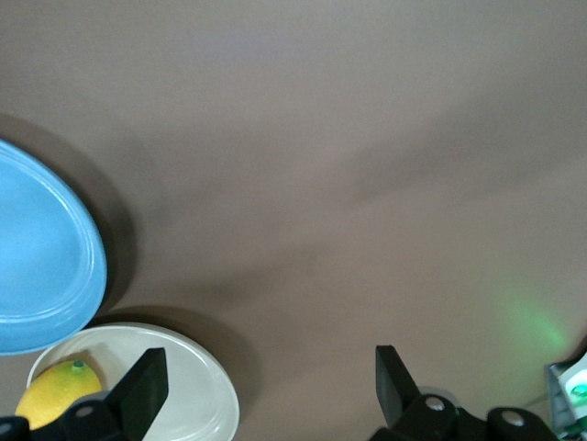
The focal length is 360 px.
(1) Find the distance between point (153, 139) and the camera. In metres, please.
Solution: ~0.251 metres
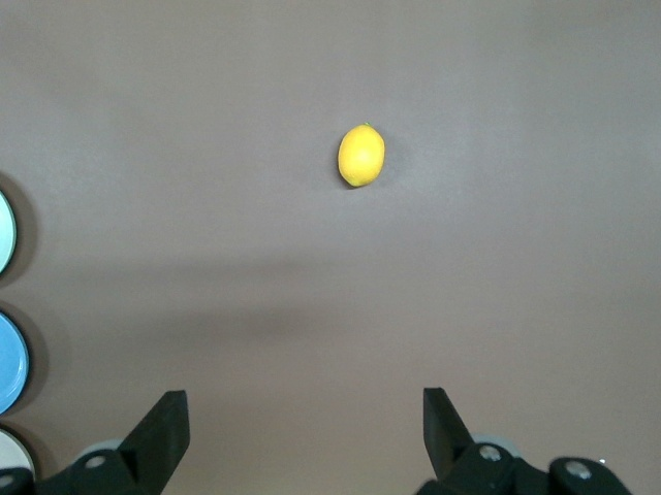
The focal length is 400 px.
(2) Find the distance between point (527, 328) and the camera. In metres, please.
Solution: ~0.622 metres
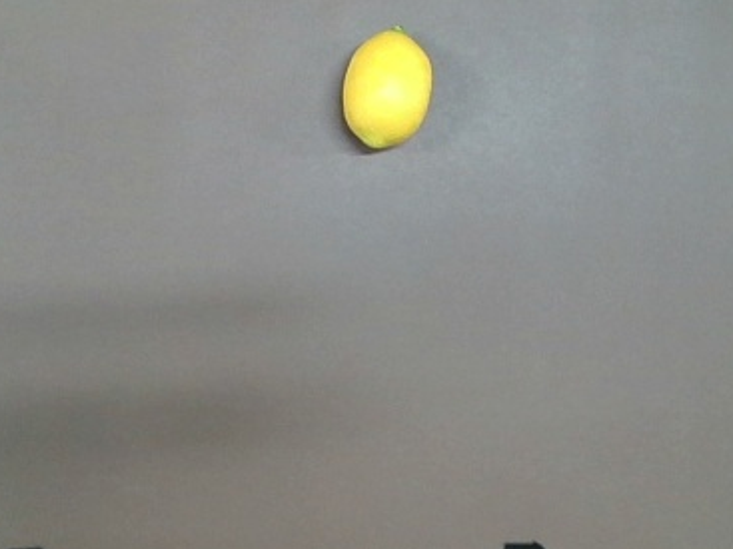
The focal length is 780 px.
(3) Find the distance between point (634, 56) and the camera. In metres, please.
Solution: ~0.606 metres
